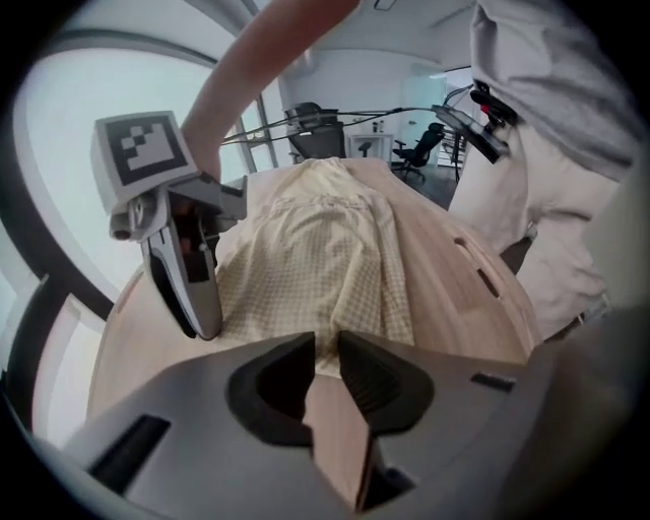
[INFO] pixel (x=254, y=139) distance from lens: 145.7 centimeters
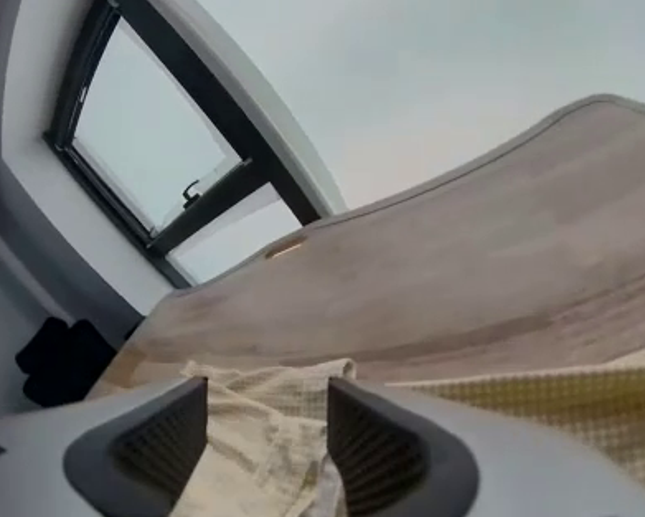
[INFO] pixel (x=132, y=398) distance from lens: 5.8 centimeters
